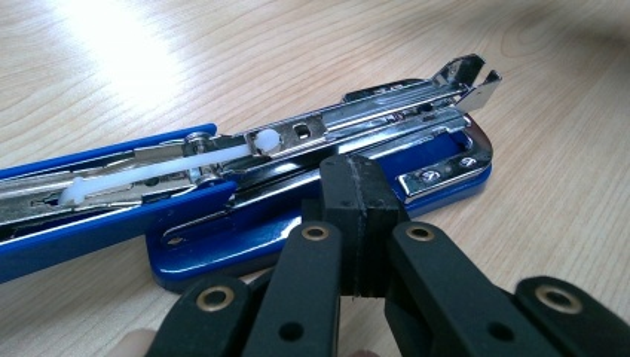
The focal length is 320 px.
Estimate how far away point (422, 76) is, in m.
0.174
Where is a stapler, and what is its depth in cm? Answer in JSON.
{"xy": [198, 189], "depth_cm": 8.9}
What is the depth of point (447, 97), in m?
0.118
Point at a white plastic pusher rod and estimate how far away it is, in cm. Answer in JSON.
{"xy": [83, 188], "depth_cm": 8.4}
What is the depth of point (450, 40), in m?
0.195
